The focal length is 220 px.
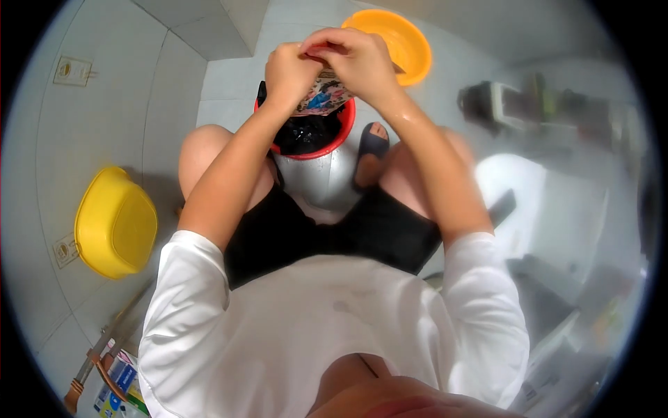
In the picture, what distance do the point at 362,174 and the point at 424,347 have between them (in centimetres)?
64.0

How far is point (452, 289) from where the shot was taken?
0.246 metres

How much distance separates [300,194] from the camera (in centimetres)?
83.8

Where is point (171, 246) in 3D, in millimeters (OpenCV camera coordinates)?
(-227, 61, 252)

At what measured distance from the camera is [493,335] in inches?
6.26

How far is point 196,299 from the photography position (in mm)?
205

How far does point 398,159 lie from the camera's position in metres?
0.408

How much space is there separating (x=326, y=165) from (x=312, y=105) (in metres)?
0.457

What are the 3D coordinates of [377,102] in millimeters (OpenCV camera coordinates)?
(67, -134, 254)

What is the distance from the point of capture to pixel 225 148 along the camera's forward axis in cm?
27.6

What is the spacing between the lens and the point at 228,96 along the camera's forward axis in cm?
70.1

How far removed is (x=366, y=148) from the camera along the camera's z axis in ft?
2.536

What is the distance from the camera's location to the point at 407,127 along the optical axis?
0.855 ft

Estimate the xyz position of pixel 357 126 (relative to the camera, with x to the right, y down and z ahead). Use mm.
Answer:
(139, -345, 900)

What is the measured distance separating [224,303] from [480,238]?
380 millimetres
